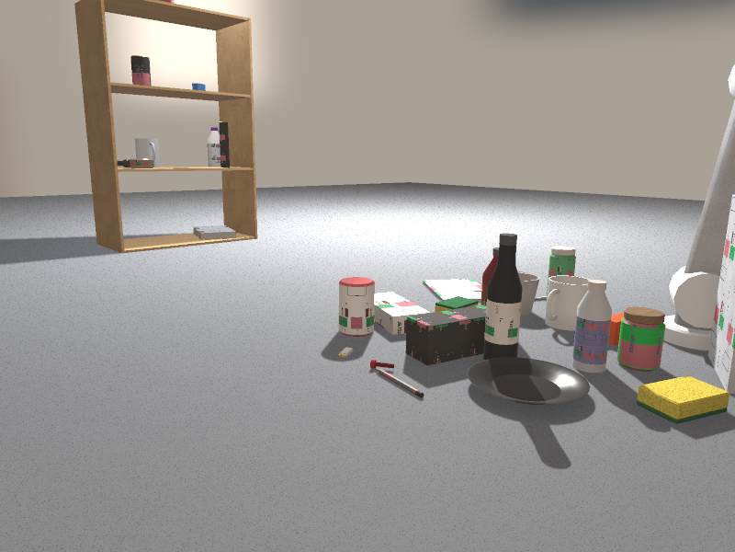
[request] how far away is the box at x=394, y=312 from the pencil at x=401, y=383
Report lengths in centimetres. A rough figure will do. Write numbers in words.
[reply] Twenty-nine centimetres
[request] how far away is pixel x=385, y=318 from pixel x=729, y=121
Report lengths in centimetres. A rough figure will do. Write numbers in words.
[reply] Seventy-five centimetres
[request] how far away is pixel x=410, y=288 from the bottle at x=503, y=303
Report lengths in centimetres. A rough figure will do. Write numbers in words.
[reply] Sixty centimetres
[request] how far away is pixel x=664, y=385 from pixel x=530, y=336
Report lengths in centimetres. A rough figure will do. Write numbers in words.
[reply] Thirty-four centimetres
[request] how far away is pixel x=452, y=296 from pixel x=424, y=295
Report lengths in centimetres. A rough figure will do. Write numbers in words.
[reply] Eight centimetres
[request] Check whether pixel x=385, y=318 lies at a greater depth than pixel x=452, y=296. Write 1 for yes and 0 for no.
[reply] 0
